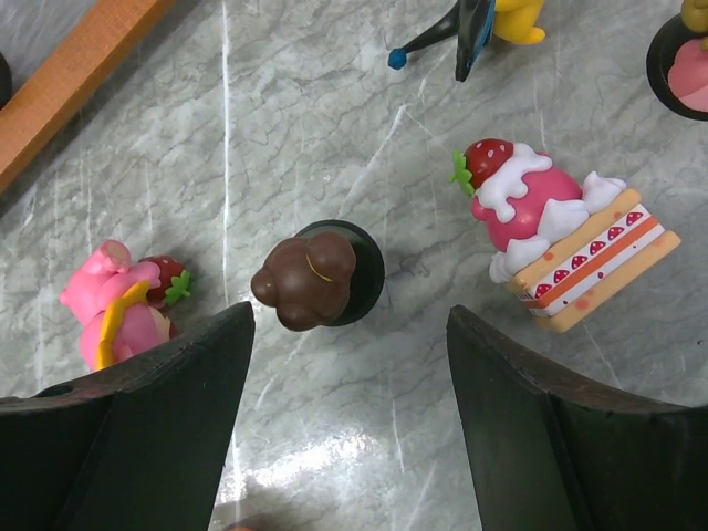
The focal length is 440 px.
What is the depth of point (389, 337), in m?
0.190
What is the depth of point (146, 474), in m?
0.080
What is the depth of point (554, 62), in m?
0.181
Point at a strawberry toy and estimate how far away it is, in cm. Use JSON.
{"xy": [175, 277], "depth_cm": 19.2}
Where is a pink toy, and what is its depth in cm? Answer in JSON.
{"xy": [108, 273], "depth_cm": 17.5}
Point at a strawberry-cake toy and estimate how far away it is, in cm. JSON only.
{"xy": [571, 242], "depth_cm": 14.1}
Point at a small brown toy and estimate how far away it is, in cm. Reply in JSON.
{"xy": [321, 277], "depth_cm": 13.8}
